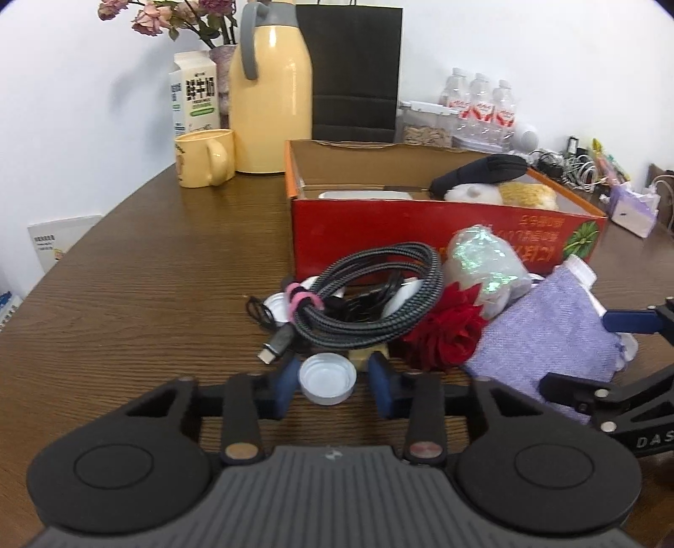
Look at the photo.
Q1. Q: distance between the spot at (236,83) and the spot at (143,412), in inches?
A1. Around 18.8 inches.

Q2. The spot at (115,284) and the spot at (91,312): which one is nearer to the camera?
A2. It's the spot at (91,312).

Q3. Determine the distance from the spot at (489,34) to the spot at (217,233). I need it in inches.
A3. About 30.1 inches apart.

Q4. Report the depth value at the spot at (489,34). I need it in inches.
A4. About 20.2 inches from the camera.

Q5. what depth is the spot at (143,412) at
I need it in inches.
A5. The camera is 2.9 inches from the spot at (143,412).

Q6. Looking from the camera, how much further away is the spot at (236,83) than the spot at (217,233), in inches?
A6. 3.4 inches more distance.

